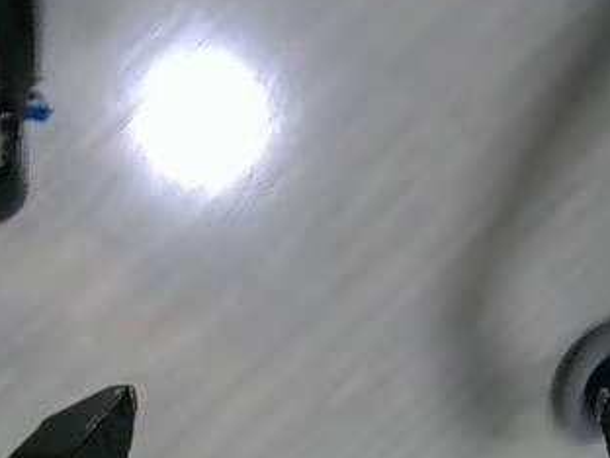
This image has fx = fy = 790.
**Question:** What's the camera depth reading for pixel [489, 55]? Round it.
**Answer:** Approximately 64 cm

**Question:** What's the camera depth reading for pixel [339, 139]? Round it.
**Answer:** Approximately 63 cm

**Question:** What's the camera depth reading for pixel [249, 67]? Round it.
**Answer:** Approximately 61 cm

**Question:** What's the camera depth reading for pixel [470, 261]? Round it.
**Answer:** Approximately 67 cm

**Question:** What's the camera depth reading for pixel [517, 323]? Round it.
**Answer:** Approximately 69 cm

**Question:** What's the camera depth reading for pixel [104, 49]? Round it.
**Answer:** Approximately 59 cm

